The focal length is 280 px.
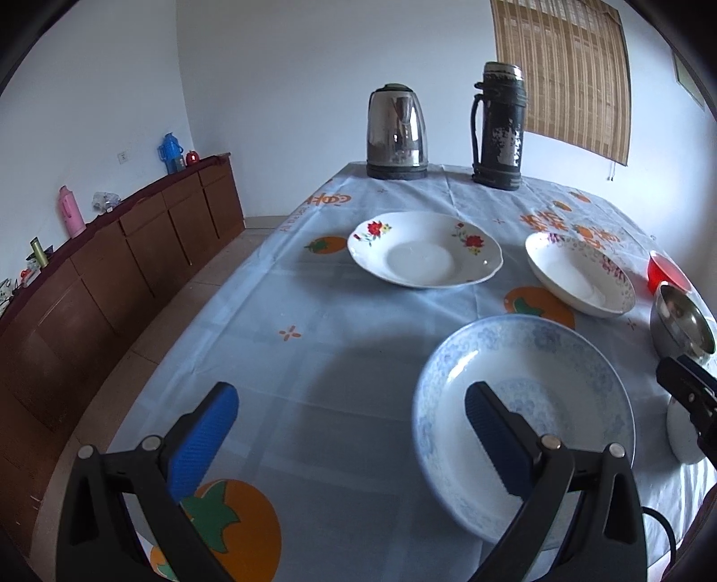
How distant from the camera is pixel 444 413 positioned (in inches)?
6.42

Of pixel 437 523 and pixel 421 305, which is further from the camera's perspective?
pixel 421 305

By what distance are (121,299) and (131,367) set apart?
1.404 ft

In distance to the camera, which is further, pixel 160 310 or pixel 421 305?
pixel 160 310

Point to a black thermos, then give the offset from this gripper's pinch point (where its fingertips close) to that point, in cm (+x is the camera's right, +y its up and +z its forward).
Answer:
(498,130), offset (34.2, 44.2, 34.0)

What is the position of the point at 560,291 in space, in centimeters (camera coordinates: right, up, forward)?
(21.6, 1.5, 22.2)

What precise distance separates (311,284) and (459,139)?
1.82 metres

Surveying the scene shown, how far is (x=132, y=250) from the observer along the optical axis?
4.291 ft

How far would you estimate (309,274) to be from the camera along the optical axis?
315 mm

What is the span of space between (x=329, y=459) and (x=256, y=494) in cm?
5.4

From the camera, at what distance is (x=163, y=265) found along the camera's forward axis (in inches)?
63.00

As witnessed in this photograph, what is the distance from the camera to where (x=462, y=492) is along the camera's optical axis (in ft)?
0.40

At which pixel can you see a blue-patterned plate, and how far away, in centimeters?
[561, 381], 16.8 centimeters

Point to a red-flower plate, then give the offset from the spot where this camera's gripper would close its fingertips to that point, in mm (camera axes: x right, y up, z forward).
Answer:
[425, 254], offset (93, 98, 193)

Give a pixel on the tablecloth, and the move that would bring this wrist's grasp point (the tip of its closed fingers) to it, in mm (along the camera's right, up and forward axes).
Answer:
[291, 357], offset (-50, -8, 94)

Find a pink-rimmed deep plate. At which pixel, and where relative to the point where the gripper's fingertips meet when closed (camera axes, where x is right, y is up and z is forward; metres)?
[579,278], offset (0.312, 0.073, 0.146)

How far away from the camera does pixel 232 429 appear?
0.17m

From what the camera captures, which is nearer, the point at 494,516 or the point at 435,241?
the point at 494,516

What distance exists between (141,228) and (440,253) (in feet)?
6.04

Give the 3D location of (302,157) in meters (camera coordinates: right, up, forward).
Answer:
(-0.377, 1.161, 1.900)

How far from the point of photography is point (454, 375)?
0.18m

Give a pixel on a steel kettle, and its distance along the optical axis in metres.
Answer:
(397, 130), 0.542 metres

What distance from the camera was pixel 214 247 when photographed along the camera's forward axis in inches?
82.85
